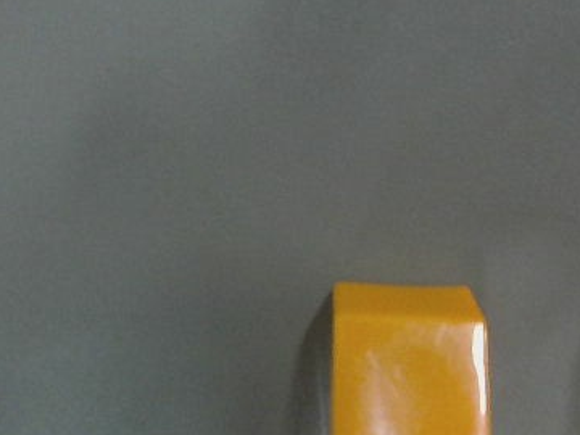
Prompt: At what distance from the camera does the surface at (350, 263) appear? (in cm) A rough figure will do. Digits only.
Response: 17

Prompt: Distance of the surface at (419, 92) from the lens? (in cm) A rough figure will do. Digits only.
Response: 16

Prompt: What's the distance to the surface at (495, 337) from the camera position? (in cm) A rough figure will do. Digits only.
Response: 17

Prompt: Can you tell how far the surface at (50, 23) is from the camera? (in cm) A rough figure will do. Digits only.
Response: 16

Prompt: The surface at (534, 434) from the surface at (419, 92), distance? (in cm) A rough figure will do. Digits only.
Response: 9

